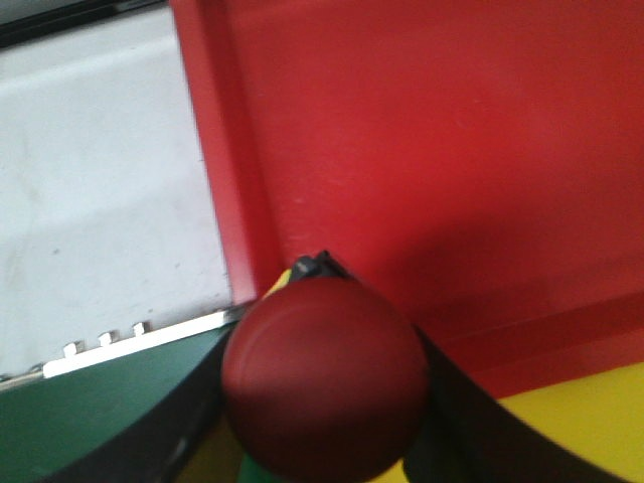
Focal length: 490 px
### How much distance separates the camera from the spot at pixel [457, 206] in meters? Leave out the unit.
0.256

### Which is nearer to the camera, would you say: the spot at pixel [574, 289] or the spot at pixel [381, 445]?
spot at pixel [381, 445]

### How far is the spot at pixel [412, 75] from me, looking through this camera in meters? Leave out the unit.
0.270

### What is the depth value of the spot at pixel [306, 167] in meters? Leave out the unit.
0.264

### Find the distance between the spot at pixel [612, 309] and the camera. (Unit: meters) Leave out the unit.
0.237

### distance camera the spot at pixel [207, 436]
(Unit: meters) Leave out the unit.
0.075

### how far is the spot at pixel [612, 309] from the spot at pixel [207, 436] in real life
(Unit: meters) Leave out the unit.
0.225

